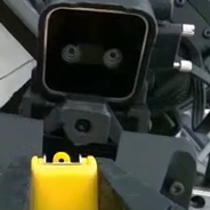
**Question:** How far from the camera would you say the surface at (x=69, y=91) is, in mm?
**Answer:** 168 millimeters

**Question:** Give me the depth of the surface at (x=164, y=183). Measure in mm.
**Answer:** 148 millimeters

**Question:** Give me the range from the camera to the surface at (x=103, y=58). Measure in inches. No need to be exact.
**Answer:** 7 inches

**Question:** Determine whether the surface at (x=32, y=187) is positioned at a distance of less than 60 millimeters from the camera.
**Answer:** nope

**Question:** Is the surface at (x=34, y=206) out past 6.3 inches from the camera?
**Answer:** nope

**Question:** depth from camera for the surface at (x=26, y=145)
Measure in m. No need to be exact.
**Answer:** 0.14 meters

